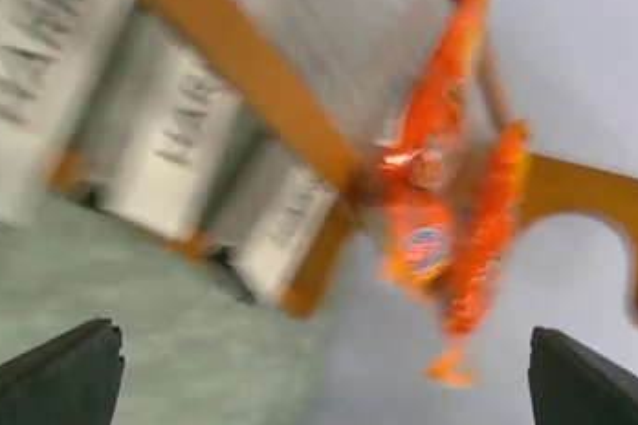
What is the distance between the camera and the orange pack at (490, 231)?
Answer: Approx. 0.439 m
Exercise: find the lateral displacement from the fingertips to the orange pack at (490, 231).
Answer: Right by 0.088 m
